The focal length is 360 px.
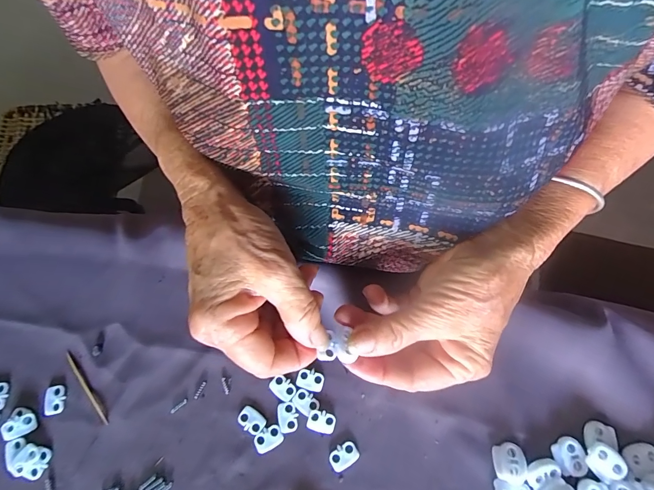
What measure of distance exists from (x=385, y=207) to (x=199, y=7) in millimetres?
140

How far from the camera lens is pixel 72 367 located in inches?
10.25

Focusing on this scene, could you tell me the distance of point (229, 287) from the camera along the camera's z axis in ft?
0.614

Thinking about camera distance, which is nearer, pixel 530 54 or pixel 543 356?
pixel 530 54

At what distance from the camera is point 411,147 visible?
18.4 centimetres

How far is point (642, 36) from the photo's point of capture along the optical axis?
0.159 meters

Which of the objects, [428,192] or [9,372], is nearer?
[428,192]

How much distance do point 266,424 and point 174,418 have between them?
0.063 metres

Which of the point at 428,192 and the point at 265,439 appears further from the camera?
the point at 265,439

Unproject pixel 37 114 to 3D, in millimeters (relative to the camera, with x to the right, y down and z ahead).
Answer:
(-542, -245, 680)

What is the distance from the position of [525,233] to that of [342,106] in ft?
0.431

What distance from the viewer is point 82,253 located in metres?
0.292

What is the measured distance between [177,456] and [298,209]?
0.181 metres

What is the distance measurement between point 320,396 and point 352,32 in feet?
0.718

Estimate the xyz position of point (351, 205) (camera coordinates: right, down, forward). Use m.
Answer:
(0.016, -0.026, 0.234)

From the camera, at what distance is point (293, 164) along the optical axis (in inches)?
8.24

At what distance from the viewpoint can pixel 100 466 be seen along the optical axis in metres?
0.237

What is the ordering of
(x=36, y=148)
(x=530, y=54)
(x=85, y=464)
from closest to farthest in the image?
(x=530, y=54) < (x=85, y=464) < (x=36, y=148)

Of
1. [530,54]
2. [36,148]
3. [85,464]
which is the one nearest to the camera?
[530,54]

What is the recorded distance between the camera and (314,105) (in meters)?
0.178

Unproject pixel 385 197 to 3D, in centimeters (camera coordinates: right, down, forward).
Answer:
(3.5, -2.9, 22.1)

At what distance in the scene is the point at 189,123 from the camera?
0.212 m

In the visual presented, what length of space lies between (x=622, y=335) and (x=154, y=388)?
1.093ft
